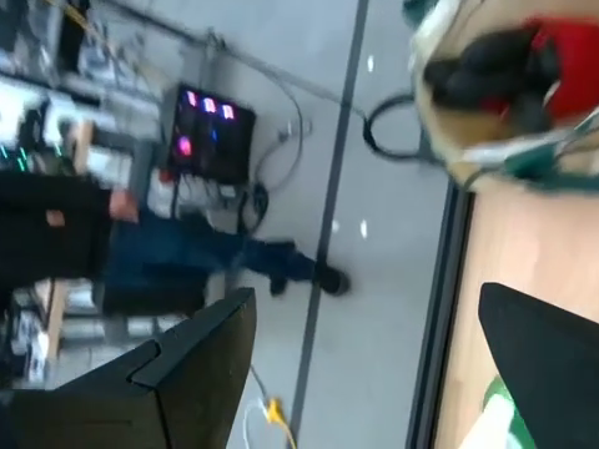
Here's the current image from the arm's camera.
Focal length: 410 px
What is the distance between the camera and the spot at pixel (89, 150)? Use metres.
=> About 2.19 metres
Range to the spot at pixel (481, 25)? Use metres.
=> About 0.26 metres
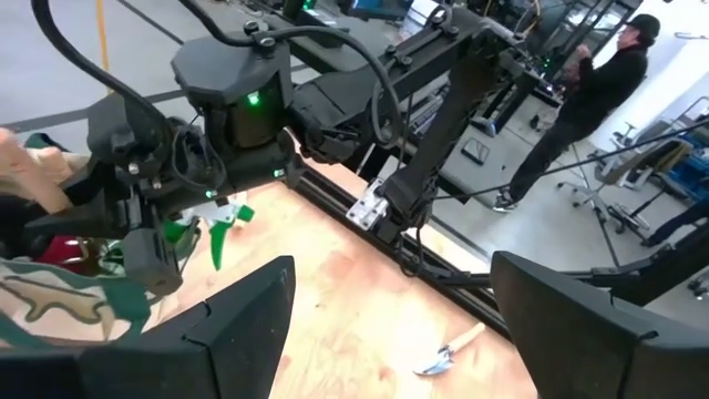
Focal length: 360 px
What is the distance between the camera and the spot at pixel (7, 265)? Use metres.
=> About 0.26 metres
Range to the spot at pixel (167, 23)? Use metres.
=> About 2.84 metres
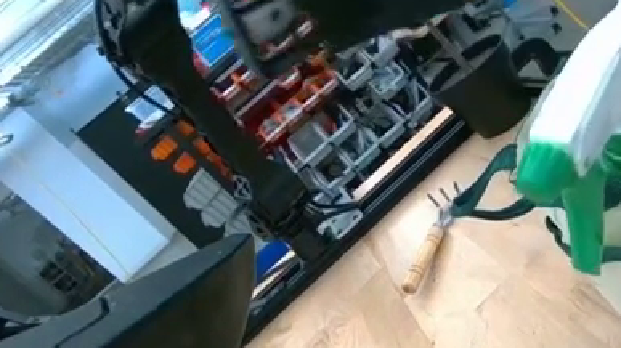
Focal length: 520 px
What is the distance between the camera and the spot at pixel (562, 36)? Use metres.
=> About 3.19 metres
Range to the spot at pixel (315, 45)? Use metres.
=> About 0.27 metres
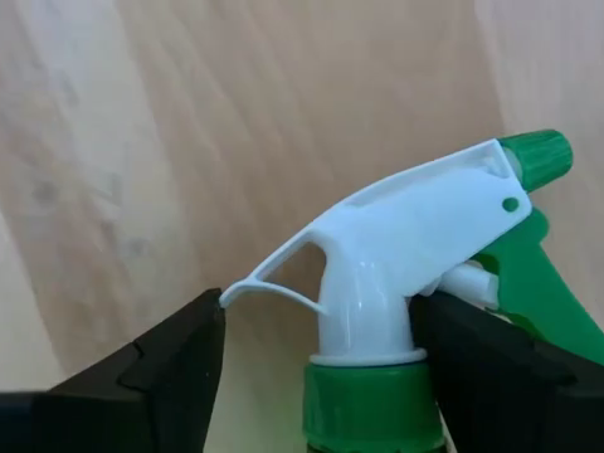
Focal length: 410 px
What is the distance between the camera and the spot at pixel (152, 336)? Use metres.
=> About 0.07 metres
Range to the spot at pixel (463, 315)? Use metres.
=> About 0.09 metres
